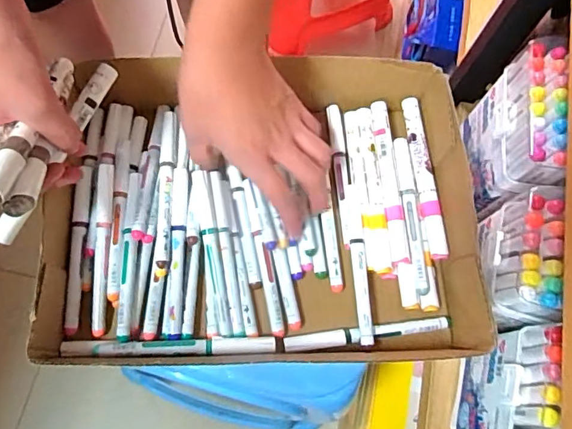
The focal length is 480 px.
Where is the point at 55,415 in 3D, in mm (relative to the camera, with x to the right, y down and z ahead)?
(-358, 313, 734)

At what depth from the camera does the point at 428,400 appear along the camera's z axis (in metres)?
0.465

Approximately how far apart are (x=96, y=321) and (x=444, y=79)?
342 millimetres

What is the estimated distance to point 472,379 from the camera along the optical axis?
0.436 meters

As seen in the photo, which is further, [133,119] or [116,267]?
[133,119]

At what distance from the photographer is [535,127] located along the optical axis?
0.400 m

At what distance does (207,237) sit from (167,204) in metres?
0.042

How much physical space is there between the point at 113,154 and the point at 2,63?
0.146m

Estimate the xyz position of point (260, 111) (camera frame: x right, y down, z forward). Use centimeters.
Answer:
(-1.8, -7.2, 34.1)

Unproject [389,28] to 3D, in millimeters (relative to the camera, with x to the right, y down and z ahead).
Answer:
(216, -392, 1029)

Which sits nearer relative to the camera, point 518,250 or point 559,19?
point 518,250

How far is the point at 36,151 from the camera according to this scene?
295 millimetres

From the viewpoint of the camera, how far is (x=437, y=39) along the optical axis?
2.567 feet

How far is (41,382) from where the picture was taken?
745mm

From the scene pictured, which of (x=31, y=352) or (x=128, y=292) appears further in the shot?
(x=128, y=292)

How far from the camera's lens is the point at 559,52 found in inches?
16.41

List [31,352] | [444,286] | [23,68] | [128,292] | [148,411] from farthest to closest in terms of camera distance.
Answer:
[148,411], [444,286], [128,292], [31,352], [23,68]

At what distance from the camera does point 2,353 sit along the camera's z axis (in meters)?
0.773

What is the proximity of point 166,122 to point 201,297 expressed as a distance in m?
0.151

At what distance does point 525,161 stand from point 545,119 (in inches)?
1.41

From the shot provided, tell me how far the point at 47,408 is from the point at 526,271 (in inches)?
28.00

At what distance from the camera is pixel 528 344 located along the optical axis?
0.368m

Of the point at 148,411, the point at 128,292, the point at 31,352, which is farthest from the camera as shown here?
the point at 148,411
